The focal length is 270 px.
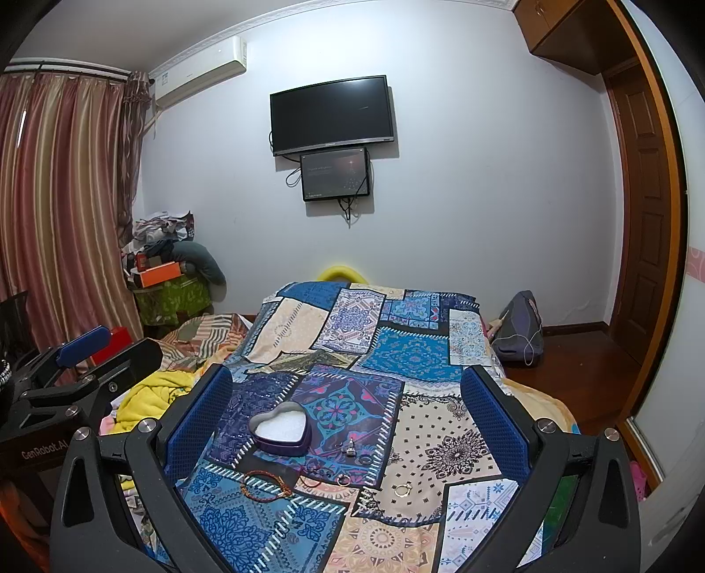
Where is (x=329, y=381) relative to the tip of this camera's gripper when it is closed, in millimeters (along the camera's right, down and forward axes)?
(-28, 140, 390)

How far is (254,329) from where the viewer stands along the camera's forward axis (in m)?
0.826

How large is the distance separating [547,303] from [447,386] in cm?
155.9

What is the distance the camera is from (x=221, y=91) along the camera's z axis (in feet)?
4.786

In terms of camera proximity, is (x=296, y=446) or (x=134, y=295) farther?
(x=134, y=295)

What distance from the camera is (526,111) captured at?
1144 millimetres

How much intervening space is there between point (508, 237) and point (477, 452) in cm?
151.8

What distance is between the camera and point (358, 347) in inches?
30.75

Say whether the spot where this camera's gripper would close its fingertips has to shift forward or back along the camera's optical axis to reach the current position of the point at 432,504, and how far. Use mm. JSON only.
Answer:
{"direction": "forward", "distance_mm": 118}

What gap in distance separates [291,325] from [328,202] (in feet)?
3.253

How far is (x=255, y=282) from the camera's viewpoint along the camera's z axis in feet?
6.104

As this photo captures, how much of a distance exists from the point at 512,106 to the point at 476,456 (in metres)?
1.858

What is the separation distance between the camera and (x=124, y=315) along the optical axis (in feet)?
4.895

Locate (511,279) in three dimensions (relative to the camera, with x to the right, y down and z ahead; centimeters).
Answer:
(108.4, -7.7, 151.6)

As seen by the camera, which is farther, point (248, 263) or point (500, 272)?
point (248, 263)

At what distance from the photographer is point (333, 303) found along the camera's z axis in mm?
963

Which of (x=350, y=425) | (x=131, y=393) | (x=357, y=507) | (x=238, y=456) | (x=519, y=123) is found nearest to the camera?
(x=357, y=507)

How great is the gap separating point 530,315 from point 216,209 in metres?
2.196

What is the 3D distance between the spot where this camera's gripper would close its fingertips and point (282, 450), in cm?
31.2

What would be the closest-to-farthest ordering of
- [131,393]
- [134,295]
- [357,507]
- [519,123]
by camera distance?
[357,507] < [131,393] < [519,123] < [134,295]

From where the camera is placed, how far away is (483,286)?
157.0 centimetres

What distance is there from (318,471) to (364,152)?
1.495 metres

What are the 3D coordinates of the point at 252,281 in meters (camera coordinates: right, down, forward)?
(-0.649, -0.069, 1.865)

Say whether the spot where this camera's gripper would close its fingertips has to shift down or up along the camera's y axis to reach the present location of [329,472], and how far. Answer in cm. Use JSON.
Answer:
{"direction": "down", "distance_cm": 22.7}

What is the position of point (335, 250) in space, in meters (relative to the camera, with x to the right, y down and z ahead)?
(-0.047, -0.255, 1.687)

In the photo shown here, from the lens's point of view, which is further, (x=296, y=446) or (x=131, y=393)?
(x=131, y=393)

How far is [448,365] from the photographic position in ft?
2.165
